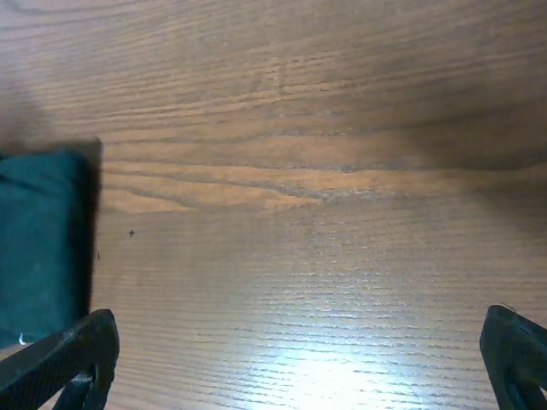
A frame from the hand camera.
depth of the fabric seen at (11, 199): 32.0 centimetres
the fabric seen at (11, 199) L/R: left
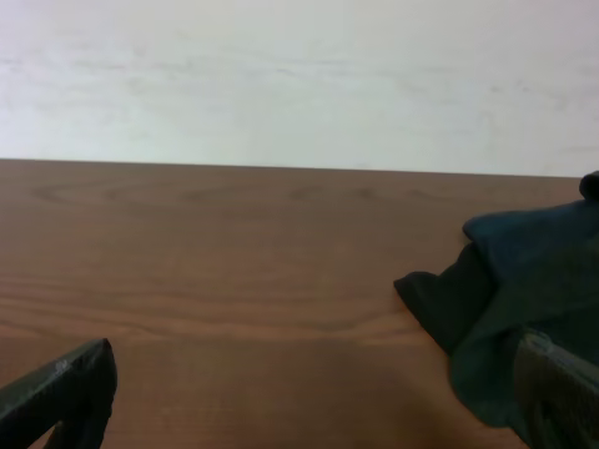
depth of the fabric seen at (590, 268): 30.0 centimetres
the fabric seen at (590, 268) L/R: right
